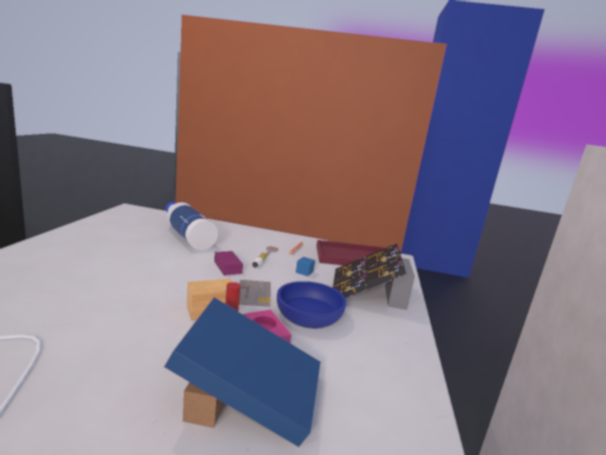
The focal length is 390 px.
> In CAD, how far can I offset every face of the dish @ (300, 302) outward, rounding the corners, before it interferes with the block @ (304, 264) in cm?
Roughly 8.1 centimeters.
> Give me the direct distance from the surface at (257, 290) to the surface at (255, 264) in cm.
Roughly 9.1 centimeters.
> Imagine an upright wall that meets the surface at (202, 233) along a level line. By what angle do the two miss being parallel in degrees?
Roughly 0°.
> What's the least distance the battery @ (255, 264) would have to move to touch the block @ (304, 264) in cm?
Roughly 6.7 centimeters.
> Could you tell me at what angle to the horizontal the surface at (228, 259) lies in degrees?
Roughly 0°.
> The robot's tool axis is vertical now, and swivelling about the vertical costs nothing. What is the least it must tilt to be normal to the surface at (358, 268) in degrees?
Roughly 34°.
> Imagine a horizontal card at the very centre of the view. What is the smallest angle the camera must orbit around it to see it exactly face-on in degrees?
Roughly 72°.
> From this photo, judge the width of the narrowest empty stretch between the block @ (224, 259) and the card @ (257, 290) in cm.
Roughly 2.2 centimeters.
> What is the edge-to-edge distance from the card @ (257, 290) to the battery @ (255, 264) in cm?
Roughly 5.2 centimeters.
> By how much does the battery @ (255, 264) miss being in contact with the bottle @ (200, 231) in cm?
Roughly 9.7 centimeters.
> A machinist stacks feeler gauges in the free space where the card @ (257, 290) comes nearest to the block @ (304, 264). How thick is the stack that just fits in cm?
Roughly 6.8 centimeters.
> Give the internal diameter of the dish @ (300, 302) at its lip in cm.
Roughly 9.6 centimeters.
